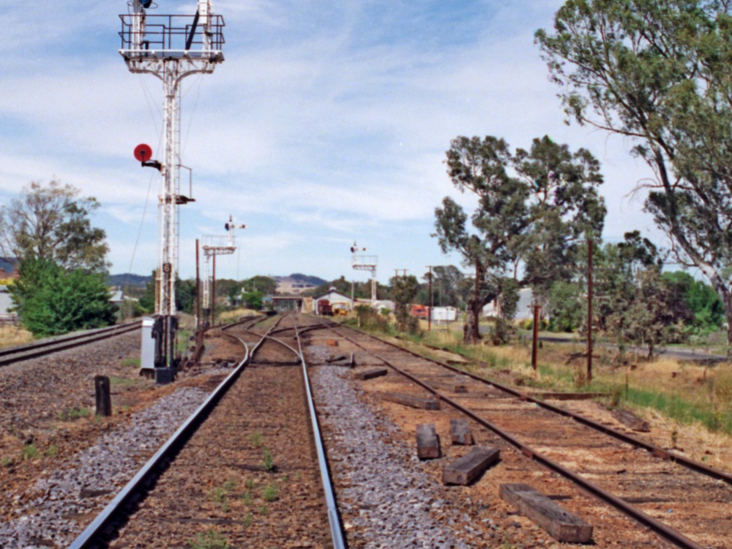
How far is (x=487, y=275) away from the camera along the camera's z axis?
48.1 meters

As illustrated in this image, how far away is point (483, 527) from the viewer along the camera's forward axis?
7.31 meters

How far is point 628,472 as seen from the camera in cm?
996

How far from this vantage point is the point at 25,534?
6564mm

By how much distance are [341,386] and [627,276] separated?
22.0 m

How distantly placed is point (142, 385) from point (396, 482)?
37.4 feet

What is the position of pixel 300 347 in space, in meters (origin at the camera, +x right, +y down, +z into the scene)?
(-2.51, 2.79, 31.46)

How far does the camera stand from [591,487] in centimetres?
859

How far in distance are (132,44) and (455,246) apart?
31.6 meters

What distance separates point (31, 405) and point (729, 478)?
11482 mm

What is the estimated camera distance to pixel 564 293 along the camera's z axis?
40.6 meters

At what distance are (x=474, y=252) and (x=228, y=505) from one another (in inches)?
1643

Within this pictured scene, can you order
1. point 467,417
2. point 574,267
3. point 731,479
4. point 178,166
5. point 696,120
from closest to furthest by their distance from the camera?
point 731,479 < point 467,417 < point 178,166 < point 696,120 < point 574,267

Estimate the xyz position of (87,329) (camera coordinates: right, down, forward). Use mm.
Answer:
(-14855, 2920, 43472)

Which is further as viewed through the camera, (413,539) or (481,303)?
(481,303)

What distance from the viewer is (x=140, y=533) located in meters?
6.73

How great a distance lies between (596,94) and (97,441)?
29.0 m

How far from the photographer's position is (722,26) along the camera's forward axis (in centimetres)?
2981

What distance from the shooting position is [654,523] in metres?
7.28

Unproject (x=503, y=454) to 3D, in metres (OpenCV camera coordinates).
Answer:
(1.75, 2.30, 10.76)

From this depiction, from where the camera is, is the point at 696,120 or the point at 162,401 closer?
the point at 162,401

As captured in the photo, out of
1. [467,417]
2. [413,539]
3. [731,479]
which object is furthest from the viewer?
[467,417]

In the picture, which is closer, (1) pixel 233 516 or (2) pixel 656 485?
(1) pixel 233 516
